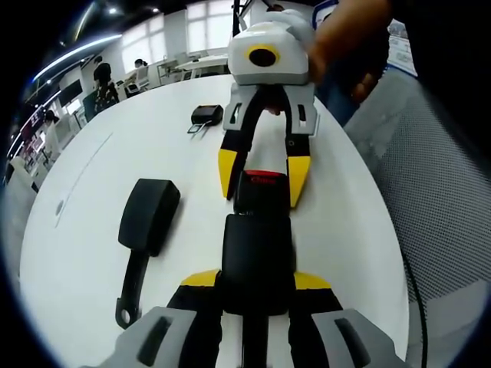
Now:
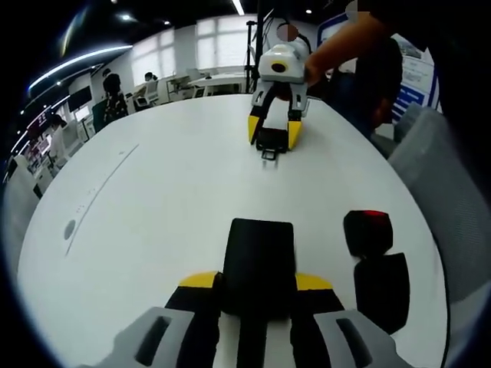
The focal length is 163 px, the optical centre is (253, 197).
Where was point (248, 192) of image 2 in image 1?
[171, 159]
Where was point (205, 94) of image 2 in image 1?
[193, 77]
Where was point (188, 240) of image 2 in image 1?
[125, 196]
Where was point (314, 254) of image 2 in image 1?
[200, 205]
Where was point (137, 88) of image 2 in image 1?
[128, 75]
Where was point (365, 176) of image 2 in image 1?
hidden
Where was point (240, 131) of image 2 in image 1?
[190, 111]
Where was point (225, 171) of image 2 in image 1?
[163, 145]
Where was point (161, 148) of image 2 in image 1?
[128, 133]
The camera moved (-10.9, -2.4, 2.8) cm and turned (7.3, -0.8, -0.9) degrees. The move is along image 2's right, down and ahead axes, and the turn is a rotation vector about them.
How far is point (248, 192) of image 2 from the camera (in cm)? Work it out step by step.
Same point in image 1: (171, 159)
Lens distortion: too large to triangulate
Depth ≈ 18.8 cm
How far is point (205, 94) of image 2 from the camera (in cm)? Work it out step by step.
Same point in image 1: (193, 77)
Lens distortion: too large to triangulate
Depth ≈ 167.7 cm
